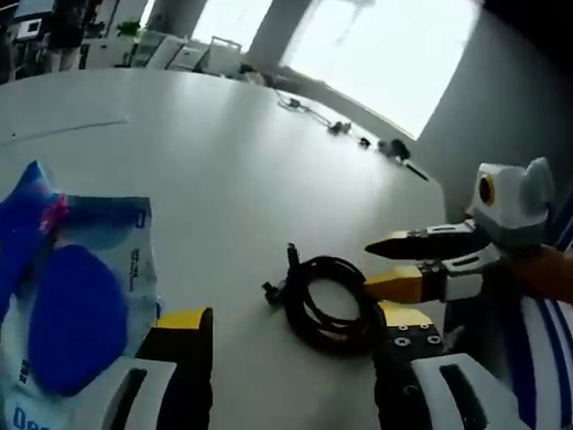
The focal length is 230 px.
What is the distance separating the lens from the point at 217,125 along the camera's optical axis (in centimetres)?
44.6

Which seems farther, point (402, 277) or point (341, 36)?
point (341, 36)

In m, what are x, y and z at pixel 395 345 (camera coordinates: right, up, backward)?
(0.041, -0.050, -0.072)

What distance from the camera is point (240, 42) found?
254.3 centimetres

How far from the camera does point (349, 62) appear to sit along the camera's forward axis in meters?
1.866

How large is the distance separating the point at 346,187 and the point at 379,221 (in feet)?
0.325

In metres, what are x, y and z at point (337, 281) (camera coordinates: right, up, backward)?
(0.055, -0.071, -0.239)

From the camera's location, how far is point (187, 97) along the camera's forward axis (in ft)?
1.766

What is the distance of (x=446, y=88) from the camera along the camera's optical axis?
4.632ft

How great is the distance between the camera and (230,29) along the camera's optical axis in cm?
255.7

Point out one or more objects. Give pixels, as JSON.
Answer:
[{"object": "cable", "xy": [333, 302]}]

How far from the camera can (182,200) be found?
0.235 meters

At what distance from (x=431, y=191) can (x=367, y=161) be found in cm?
44.0

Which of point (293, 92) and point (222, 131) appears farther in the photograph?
point (293, 92)

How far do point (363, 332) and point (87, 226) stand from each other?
0.843ft

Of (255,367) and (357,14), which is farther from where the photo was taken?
(357,14)

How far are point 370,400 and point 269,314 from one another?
0.381ft

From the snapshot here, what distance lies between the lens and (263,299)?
0.612ft
